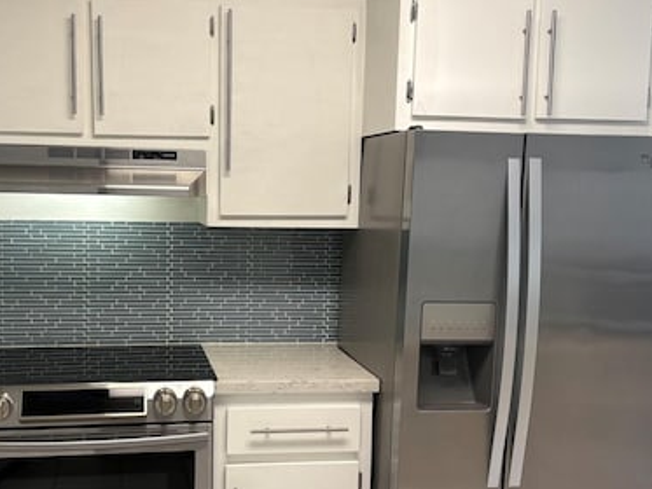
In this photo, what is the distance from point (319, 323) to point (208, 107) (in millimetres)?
952

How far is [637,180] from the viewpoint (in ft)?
7.85

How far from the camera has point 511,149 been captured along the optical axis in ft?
7.49

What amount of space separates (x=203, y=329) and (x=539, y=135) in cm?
137

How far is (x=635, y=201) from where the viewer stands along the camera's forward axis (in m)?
2.40

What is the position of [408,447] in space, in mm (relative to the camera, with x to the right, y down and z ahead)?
(239, 599, 2311)

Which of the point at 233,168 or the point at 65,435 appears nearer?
the point at 65,435

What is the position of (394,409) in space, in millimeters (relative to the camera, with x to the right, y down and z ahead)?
(199, 491, 2333)

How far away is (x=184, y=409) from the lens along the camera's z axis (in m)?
2.28

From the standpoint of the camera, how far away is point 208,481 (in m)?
2.32

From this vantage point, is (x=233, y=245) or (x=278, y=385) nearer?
(x=278, y=385)

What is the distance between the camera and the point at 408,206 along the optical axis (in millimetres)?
2270

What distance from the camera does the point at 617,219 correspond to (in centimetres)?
239

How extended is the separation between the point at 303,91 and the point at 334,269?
0.73m

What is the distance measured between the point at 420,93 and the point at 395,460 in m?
1.10

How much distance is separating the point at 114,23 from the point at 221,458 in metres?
1.40

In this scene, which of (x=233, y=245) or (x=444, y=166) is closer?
(x=444, y=166)

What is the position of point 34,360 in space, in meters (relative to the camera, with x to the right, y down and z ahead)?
(-0.96, 0.38, 2.48)

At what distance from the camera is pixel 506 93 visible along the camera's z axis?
2.46 m

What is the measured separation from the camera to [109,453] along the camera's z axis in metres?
2.22

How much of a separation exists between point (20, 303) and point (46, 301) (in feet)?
0.31
